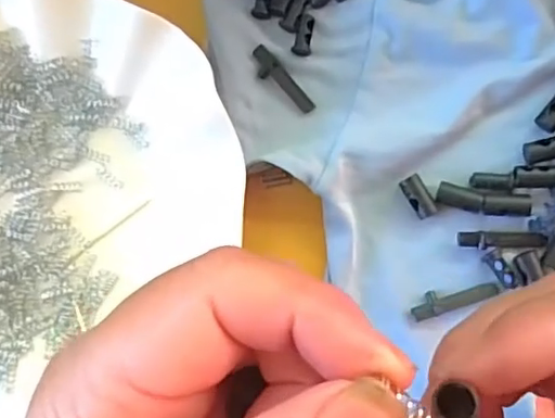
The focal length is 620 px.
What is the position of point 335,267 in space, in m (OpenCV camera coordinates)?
(0.024, 0.024, 0.257)

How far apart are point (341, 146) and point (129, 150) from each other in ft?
0.31

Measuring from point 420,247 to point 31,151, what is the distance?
0.577ft

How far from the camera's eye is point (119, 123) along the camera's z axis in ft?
0.90

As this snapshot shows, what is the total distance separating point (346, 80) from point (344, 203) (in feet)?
0.17

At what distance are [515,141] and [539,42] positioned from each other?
41mm

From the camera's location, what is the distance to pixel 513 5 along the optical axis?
242mm

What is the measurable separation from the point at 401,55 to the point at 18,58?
0.17 m

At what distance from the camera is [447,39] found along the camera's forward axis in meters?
0.25

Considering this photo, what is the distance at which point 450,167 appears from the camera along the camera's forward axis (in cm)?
25.1

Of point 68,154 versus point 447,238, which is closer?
point 447,238

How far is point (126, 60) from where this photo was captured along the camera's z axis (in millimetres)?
265

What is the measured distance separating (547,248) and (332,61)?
0.12 meters

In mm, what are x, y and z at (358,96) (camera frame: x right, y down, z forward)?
(34, -47, 259)

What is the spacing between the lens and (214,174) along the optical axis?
0.843ft

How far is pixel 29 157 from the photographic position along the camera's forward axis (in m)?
0.28

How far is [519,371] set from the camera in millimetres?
119

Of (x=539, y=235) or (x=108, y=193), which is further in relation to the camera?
(x=108, y=193)

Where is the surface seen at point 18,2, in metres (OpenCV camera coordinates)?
(-0.112, -0.089, 0.269)

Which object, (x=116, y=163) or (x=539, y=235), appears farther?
(x=116, y=163)

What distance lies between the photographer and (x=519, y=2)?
0.792ft
